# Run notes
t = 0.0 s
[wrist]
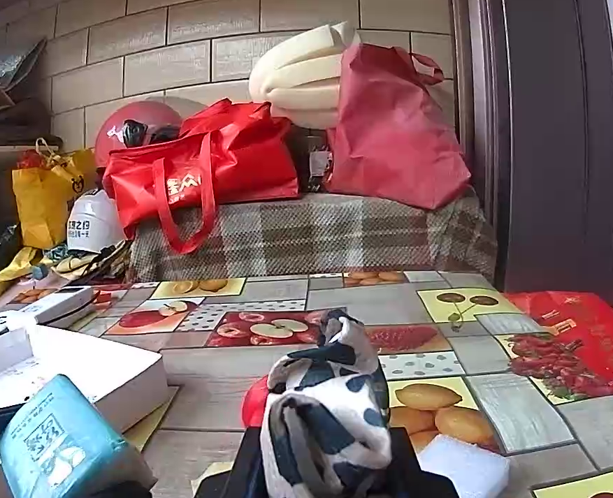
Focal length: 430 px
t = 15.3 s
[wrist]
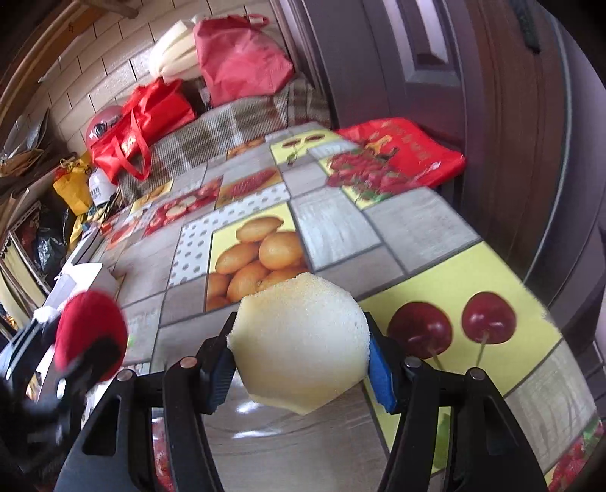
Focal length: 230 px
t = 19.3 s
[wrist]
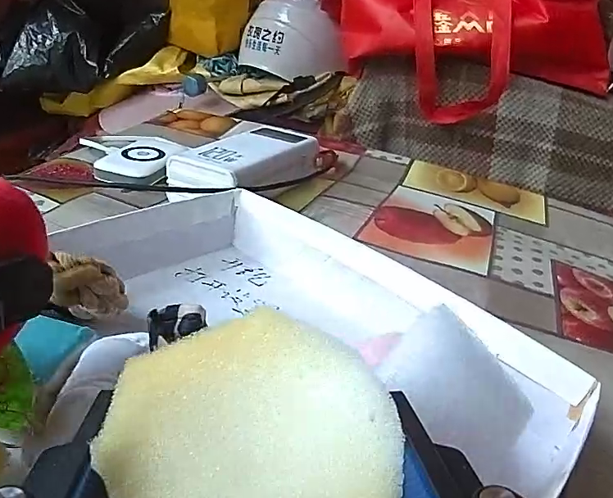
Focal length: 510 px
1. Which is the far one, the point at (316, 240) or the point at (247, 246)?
point at (247, 246)
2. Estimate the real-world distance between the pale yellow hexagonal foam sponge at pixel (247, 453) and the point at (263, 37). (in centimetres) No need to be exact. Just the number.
82
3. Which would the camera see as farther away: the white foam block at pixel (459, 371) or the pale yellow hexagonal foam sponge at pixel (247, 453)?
white foam block
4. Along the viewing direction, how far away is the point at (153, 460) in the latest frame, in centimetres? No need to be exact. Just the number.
9
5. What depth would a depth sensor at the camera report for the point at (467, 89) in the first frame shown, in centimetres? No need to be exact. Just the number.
90
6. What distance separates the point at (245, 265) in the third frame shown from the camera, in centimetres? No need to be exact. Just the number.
31
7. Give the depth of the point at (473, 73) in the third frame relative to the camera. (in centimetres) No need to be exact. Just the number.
60
